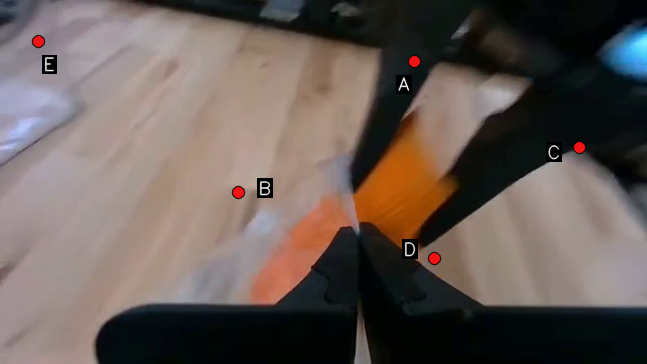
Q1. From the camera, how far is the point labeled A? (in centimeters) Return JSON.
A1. {"value_cm": 11.1}

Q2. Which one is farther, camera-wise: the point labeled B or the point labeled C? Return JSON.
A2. {"value": "point labeled B"}

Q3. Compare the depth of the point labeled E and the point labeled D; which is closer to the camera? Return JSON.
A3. {"value": "point labeled D"}

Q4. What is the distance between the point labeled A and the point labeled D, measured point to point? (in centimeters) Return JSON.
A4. {"value_cm": 18.5}

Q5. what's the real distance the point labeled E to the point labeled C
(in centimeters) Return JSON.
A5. {"value_cm": 52.6}

